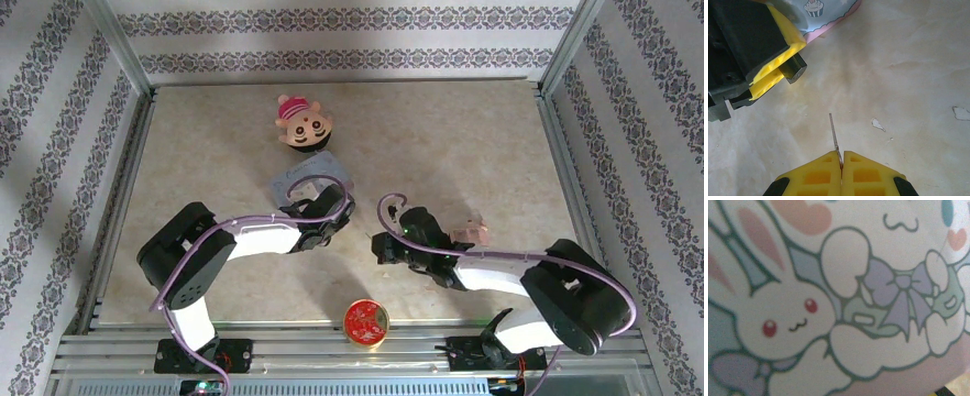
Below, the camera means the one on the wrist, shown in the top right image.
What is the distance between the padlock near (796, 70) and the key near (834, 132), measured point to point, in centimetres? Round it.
Approximately 6cm
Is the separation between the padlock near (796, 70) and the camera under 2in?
Nope
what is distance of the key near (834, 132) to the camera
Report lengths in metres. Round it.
Approximately 0.13m
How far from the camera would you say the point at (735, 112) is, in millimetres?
Approximately 242mm
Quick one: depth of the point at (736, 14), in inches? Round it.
Approximately 4in
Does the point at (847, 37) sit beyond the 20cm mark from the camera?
Nope
